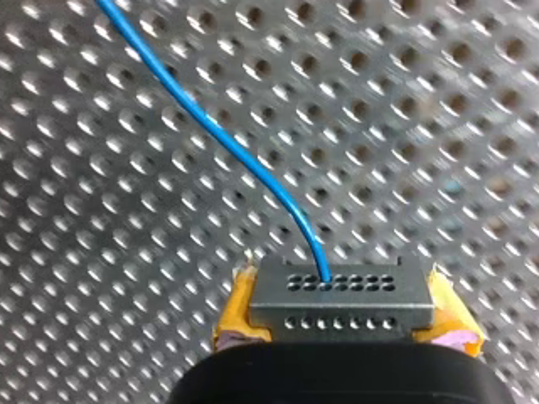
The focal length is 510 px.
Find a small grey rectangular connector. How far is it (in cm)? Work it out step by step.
Pixel: (373, 305)
Edges: (251, 298), (430, 298)
Size in the image = 430 - 251 = 179 px
True size: about 4.3 cm
Distance from the camera = focal length * true size / size in the image = 510 * 4.3 / 179 = 12.3 cm
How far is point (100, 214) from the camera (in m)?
0.251
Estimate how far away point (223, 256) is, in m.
0.256
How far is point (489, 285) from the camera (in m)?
0.247
